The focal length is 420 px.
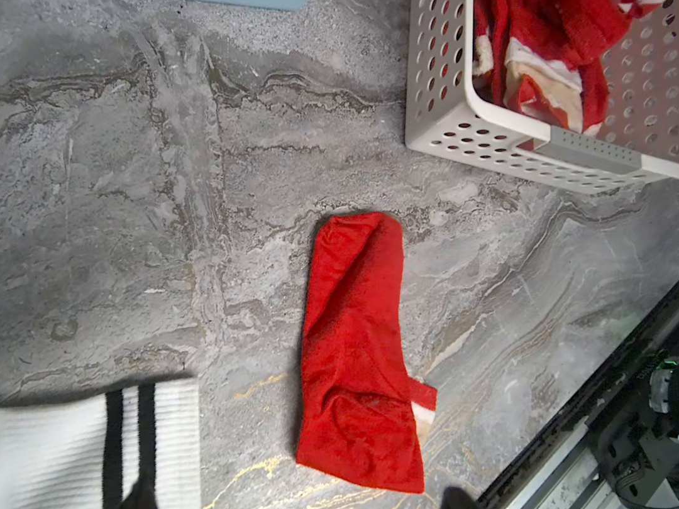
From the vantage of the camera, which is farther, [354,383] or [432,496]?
[432,496]

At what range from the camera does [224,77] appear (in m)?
0.29

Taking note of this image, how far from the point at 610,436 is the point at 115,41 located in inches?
18.03

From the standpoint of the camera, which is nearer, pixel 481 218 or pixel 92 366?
pixel 92 366

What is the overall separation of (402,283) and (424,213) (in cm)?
5.5

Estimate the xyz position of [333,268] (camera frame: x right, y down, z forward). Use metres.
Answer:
(-0.005, 0.009, 0.292)

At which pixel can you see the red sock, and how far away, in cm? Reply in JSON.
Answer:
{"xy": [359, 362], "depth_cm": 27.5}

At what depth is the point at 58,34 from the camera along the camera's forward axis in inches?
9.92

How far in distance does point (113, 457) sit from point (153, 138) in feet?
0.59

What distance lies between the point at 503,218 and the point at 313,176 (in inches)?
6.53

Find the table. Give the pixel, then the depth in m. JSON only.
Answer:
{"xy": [32, 180], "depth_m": 0.233}

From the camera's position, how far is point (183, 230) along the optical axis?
0.26 m

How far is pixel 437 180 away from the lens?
13.56 inches

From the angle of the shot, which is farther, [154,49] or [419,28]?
[419,28]

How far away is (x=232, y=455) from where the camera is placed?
251mm

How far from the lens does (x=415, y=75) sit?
332mm

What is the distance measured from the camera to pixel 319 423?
0.26 m

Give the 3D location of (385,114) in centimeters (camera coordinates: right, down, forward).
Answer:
(3.4, -10.0, 33.6)

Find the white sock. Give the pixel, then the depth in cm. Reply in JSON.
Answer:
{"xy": [19, 492], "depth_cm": 19.6}

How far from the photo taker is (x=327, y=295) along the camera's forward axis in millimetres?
287

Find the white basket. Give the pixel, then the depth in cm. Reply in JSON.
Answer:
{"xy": [438, 48], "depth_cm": 30.3}
